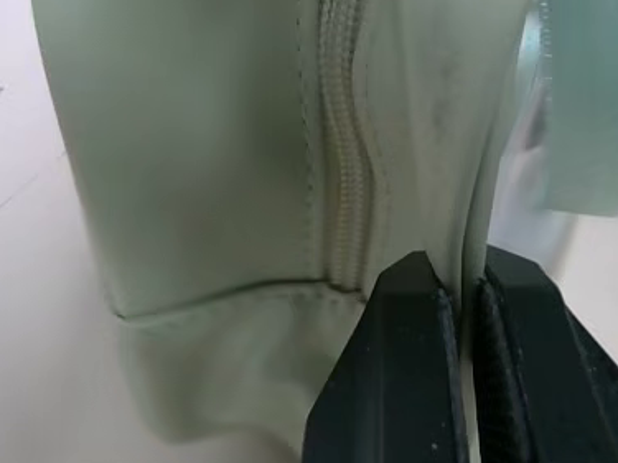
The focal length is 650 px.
the point at 297,66 depth from viewpoint: 10 centimeters.
the point at 495,269 depth from viewpoint: 8 centimeters.
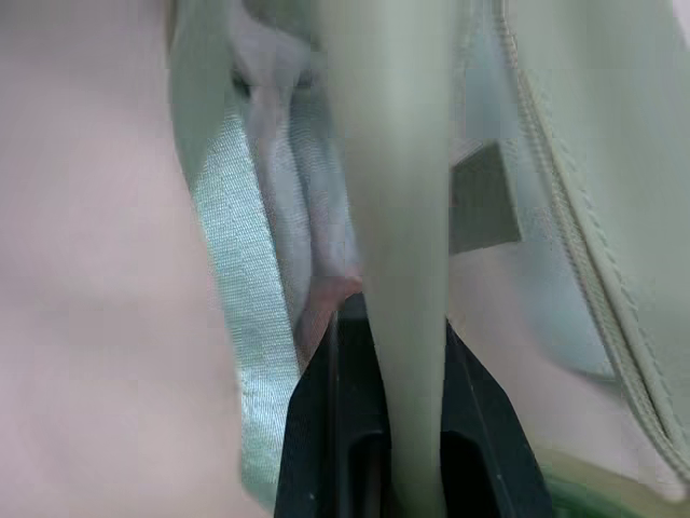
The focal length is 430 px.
the point at 337,366 depth from viewpoint: 7 centimeters.
the point at 316,411 depth from viewpoint: 6 centimeters.
